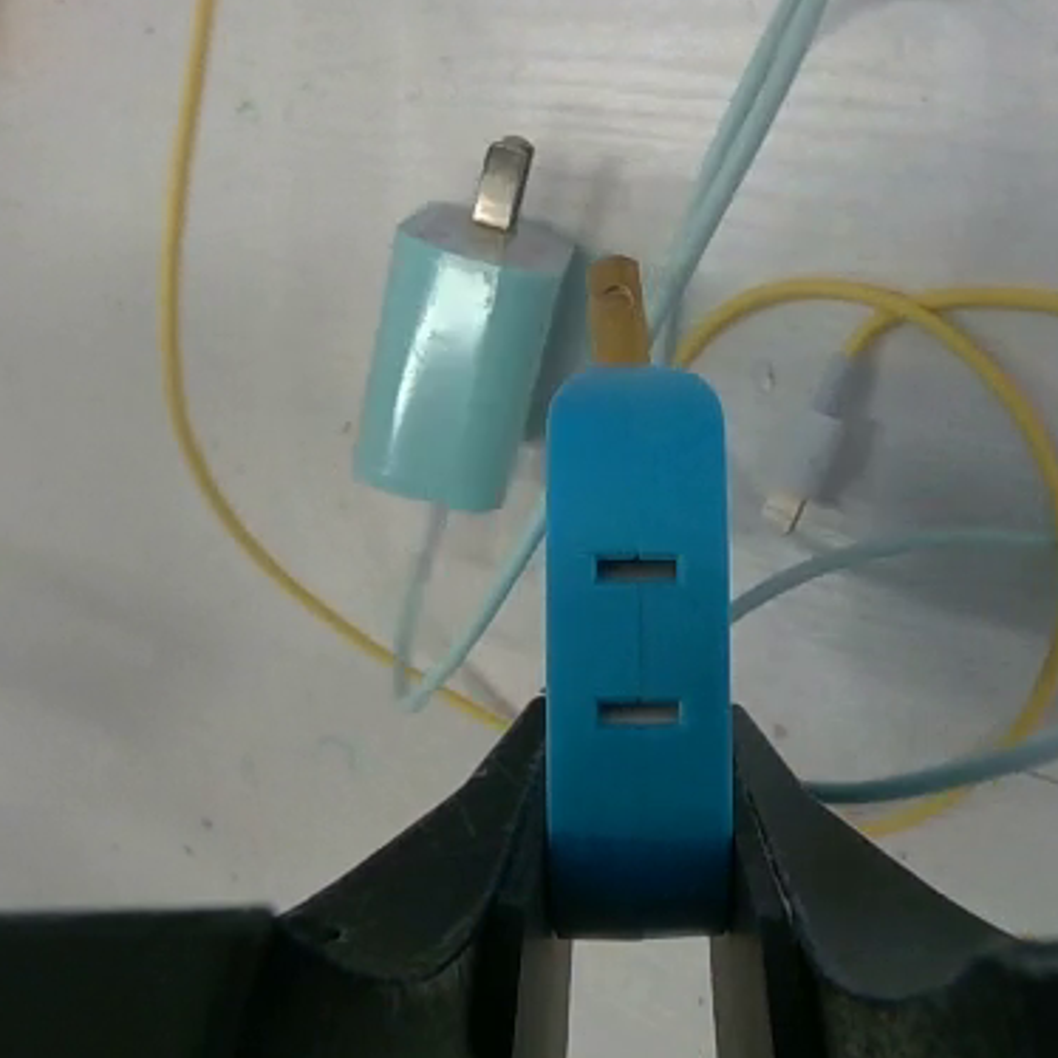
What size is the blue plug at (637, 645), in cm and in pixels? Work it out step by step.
Physical size ≈ 5.1 cm
Edge pixels: (635, 369), (640, 932)
Size in the image = √((640 − 635)² + (932 − 369)²) = 563 px
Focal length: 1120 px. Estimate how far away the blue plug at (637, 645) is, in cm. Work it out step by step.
Distance = focal length × physical size ÷ size in the image = 1120 × 5.1 ÷ 563 = 10.1 cm
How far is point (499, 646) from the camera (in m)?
0.238
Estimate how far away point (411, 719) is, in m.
0.258
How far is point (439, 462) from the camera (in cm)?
18.7
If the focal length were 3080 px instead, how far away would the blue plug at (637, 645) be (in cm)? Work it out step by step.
Distance = focal length × physical size ÷ size in the image = 3080 × 5.1 ÷ 563 = 27.9 cm
